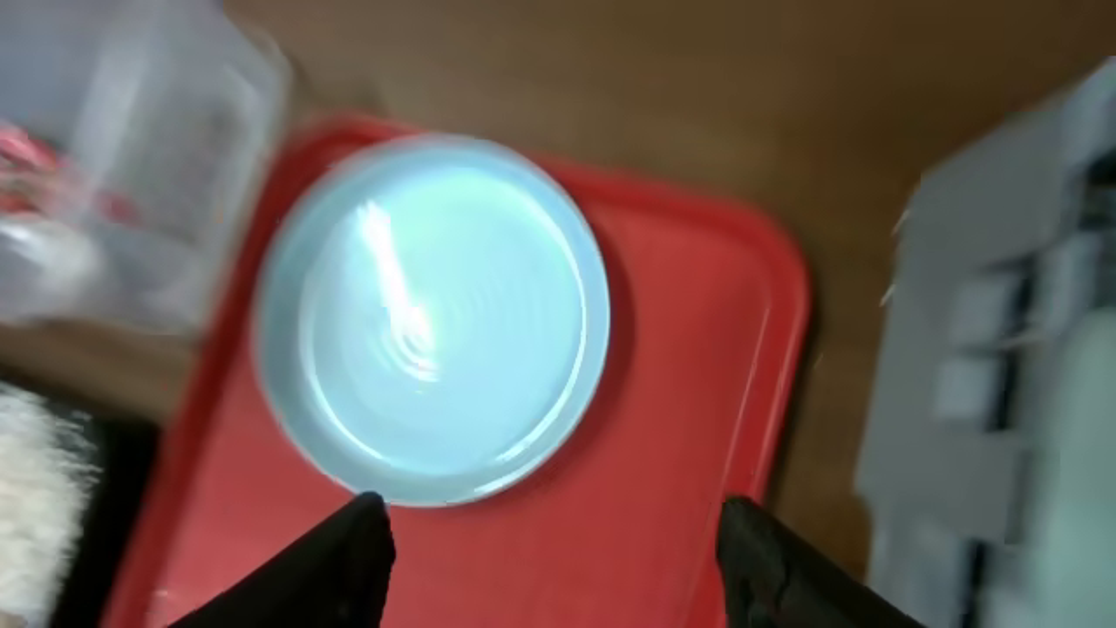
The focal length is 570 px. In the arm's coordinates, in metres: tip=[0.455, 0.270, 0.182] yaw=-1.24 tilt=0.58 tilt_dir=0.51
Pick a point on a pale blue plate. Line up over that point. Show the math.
Pale blue plate: pixel (436, 314)
Spot straight below the gripper: (600, 437)
Gap right in the image ≈ -0.088 m
Gap up in the image ≈ 0.063 m
Image right, in the arm's axes = (cos(yaw), sin(yaw)) = (cos(-1.24), sin(-1.24)) = (0.325, -0.946)
Image up, in the arm's axes = (-sin(yaw), cos(yaw)) = (0.946, 0.325)
Move = gap right · image right + gap up · image up = -0.088 · (0.325, -0.946) + 0.063 · (0.946, 0.325) = (0.031, 0.104) m
Goal = tip + move = (0.455, 0.270) + (0.031, 0.104) = (0.486, 0.374) m
Distance to move = √(0.031² + 0.104²) = 0.109 m
Already lined up (within 0.02 m)? 0.109 ≥ 0.02, so no
